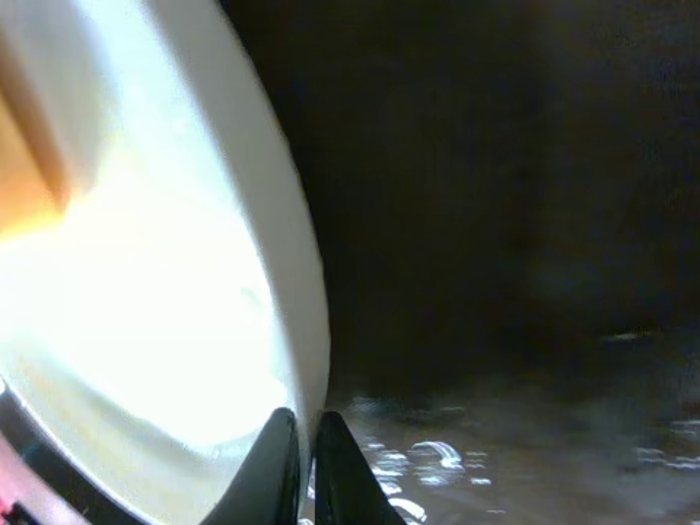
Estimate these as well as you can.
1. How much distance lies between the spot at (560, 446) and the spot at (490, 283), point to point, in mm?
30 millimeters
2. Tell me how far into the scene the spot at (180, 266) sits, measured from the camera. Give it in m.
0.114 meters
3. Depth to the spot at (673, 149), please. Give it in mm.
55 millimeters
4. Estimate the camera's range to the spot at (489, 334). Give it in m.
0.077 meters
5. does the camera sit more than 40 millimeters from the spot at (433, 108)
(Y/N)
Y
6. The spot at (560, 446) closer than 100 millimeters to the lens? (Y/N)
Y
